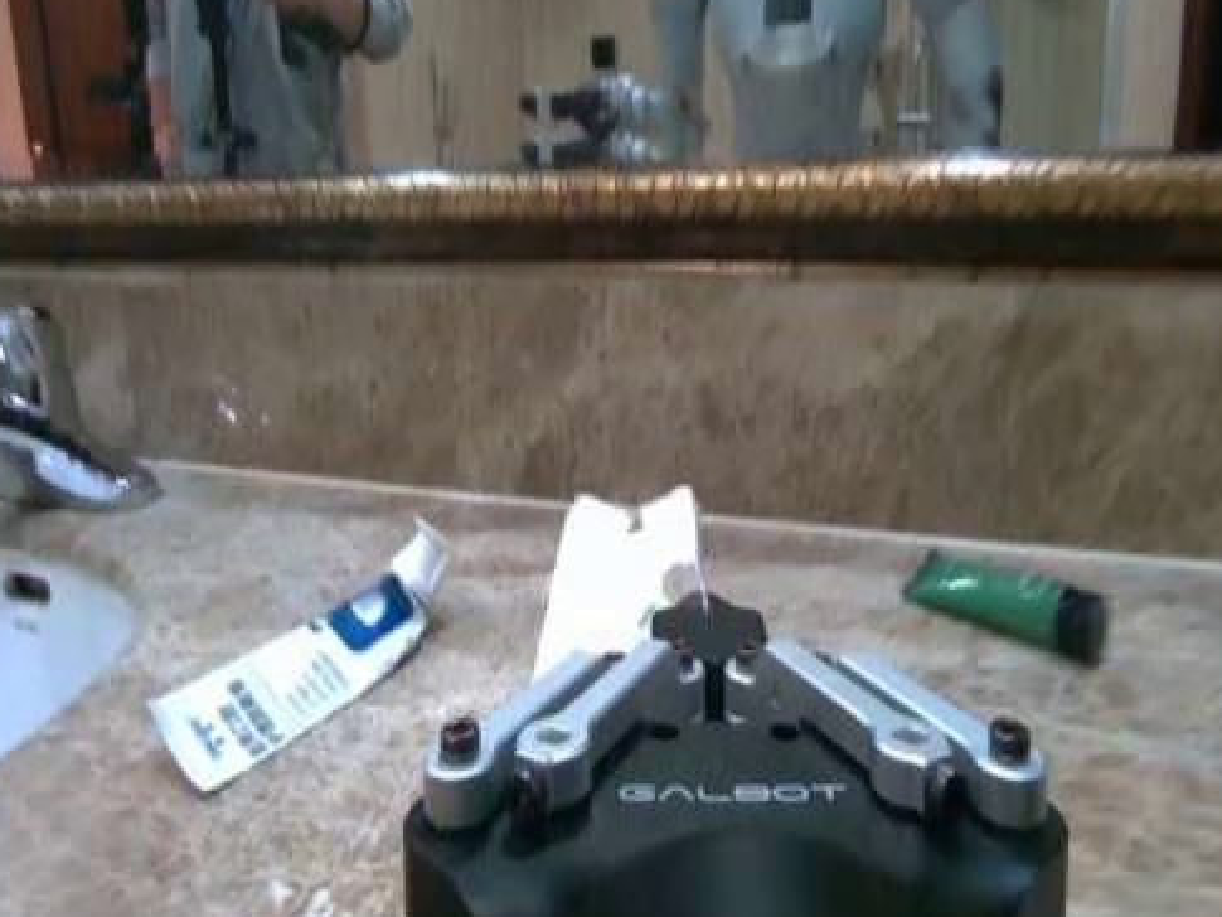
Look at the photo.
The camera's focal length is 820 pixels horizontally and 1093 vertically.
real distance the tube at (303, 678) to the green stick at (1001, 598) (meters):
0.348
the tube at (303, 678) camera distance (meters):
0.392
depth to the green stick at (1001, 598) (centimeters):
42.1
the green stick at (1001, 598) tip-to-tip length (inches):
3.8
